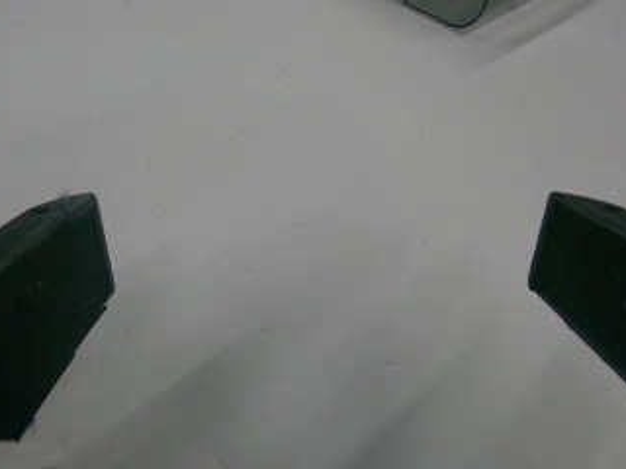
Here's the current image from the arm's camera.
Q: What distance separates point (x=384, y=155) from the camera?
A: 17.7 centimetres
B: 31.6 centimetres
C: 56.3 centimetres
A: A
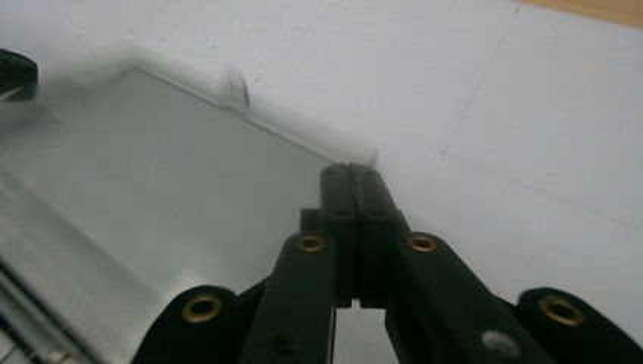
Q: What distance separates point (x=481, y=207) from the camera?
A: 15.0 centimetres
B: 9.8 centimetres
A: A
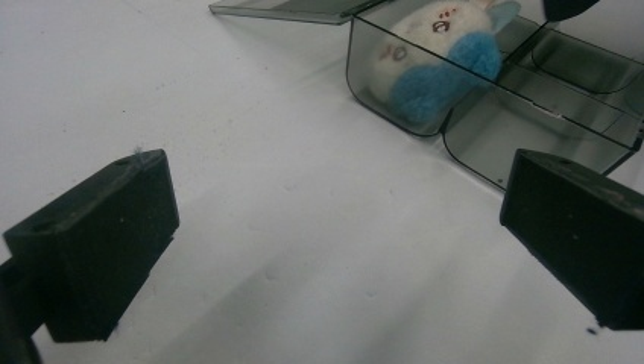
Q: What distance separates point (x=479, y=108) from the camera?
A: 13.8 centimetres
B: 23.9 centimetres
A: A
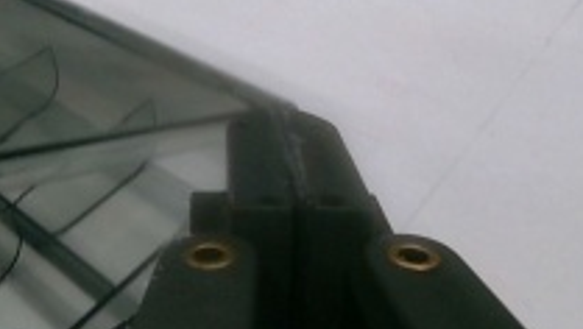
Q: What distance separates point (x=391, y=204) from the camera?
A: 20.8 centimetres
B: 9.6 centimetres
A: A
